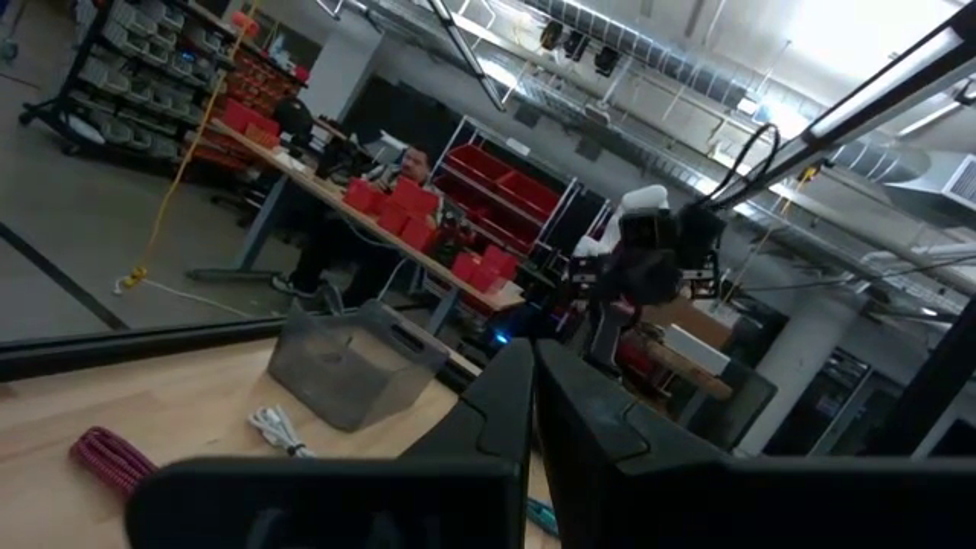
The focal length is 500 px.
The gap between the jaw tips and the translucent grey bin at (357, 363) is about 42.0 centimeters.
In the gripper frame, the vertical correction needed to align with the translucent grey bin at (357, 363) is 19.4 centimeters down.
